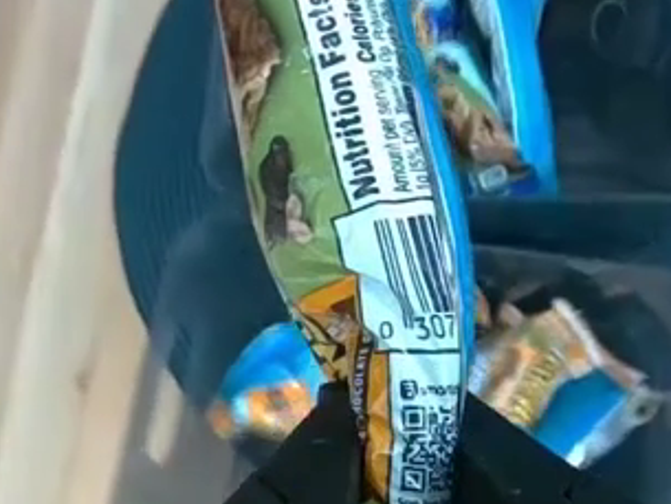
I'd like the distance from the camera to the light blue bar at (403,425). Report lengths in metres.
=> 0.087
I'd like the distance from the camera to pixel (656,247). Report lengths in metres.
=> 0.305
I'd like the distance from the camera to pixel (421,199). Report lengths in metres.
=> 0.094
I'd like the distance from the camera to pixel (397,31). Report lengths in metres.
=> 0.102
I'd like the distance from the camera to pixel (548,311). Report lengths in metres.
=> 0.261
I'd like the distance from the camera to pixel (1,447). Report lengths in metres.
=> 0.369
